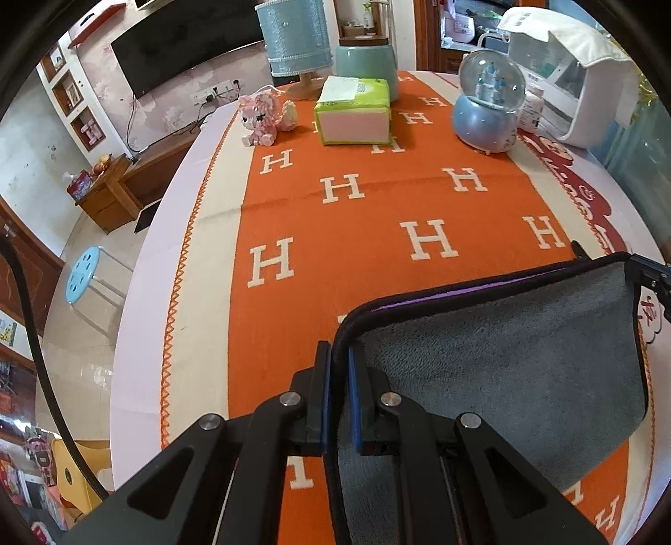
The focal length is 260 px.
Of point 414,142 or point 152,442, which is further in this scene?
point 414,142

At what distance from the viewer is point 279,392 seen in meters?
0.178

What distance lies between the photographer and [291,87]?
44.6cm

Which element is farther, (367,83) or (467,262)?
(367,83)

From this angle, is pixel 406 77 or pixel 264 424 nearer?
pixel 264 424

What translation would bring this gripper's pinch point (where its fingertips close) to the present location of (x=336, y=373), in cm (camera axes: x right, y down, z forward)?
(0.1, 0.7, -1.6)

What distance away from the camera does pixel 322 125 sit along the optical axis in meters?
0.297

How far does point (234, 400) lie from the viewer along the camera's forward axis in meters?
0.177

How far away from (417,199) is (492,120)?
172 millimetres

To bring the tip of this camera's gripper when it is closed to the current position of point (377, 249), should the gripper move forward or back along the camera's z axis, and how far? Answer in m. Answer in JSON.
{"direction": "forward", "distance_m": 0.097}

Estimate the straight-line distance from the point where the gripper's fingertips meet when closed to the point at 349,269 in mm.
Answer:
103

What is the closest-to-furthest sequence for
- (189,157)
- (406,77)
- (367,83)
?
(367,83), (189,157), (406,77)

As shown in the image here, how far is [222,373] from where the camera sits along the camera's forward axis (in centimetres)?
18.9

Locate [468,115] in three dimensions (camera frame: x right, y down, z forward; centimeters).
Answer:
(18.0, -22.6, 25.8)

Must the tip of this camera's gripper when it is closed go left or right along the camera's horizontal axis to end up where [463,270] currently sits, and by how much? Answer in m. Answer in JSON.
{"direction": "right", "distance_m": 0.112}

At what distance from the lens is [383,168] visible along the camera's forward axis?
0.284 meters

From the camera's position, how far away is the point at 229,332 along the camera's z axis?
0.207 metres

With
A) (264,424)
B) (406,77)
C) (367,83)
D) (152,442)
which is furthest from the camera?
(406,77)

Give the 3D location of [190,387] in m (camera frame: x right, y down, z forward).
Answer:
(-0.125, 0.089, 0.186)

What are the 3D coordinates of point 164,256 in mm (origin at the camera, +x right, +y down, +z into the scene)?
(-209, -34, 268)

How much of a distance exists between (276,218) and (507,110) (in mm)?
335

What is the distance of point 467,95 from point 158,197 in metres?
2.177

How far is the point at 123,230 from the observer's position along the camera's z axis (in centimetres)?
157.9

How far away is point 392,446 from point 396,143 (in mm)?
350

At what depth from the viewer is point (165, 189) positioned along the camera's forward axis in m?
1.605

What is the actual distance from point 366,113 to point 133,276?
0.367 meters

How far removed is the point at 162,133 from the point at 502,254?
2.373m
